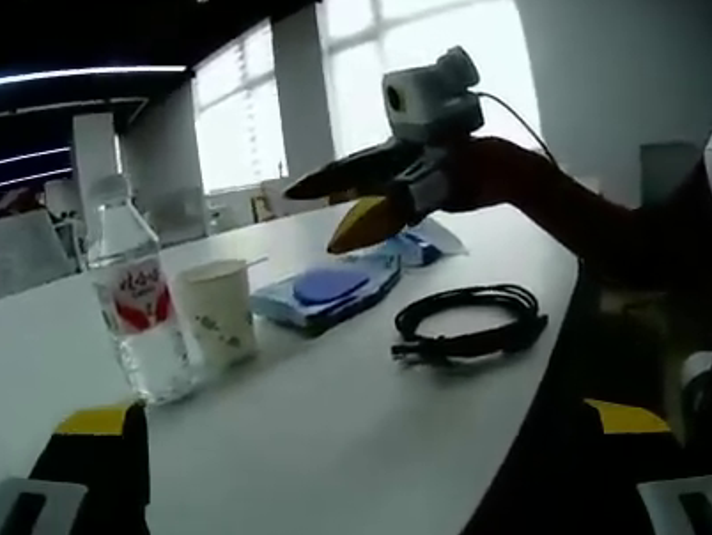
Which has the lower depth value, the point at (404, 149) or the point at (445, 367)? It's the point at (445, 367).
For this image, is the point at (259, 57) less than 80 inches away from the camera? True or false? false
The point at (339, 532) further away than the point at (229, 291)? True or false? false
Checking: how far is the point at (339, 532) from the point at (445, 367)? That's roughly 6.2 inches.
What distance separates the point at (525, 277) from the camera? About 16.7 inches from the camera.
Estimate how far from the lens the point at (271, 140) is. About 146.3 inches.
